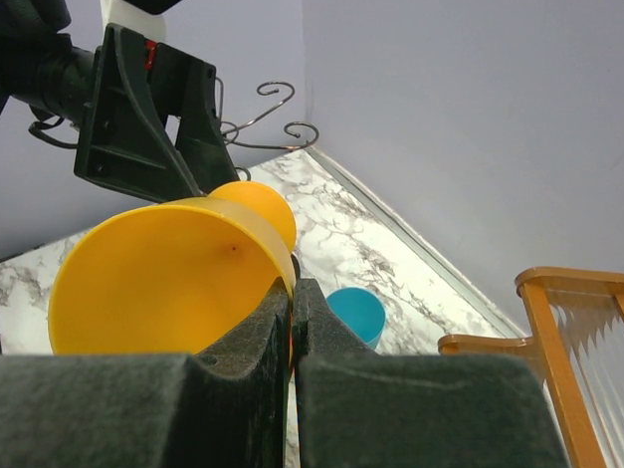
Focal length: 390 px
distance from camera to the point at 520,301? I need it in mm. That's 650 mm.
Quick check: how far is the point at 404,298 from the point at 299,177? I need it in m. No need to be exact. That's roughly 0.39 m.
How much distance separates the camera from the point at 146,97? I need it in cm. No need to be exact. Depth: 25 cm.
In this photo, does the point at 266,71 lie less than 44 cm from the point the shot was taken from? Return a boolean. False
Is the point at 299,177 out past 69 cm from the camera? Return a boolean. True
